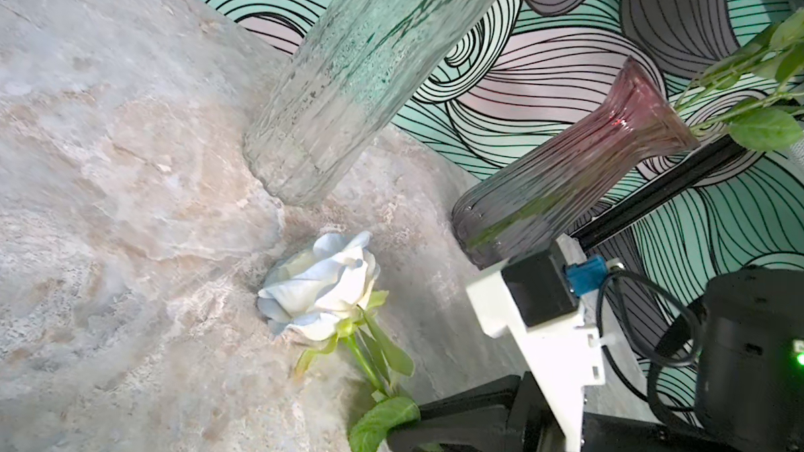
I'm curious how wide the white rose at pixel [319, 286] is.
48 mm

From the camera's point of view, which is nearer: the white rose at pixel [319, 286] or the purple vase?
The white rose

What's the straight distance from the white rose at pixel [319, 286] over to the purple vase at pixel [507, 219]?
284 mm

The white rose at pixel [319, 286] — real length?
76 mm

